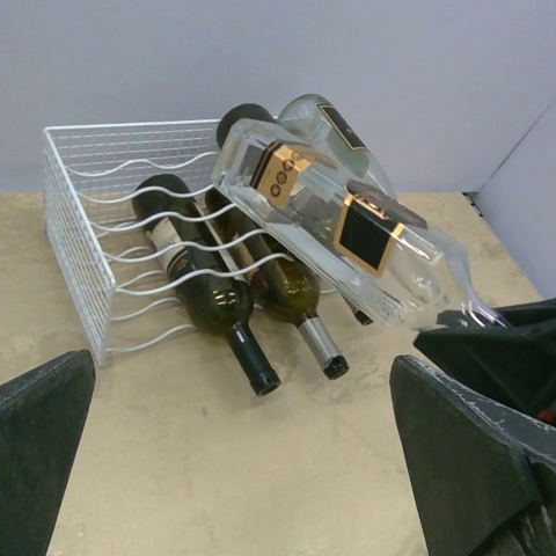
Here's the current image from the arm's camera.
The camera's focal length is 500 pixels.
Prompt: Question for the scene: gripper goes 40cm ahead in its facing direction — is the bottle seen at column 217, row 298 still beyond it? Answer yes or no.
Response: No

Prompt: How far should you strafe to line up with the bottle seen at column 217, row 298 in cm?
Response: left by 4.5

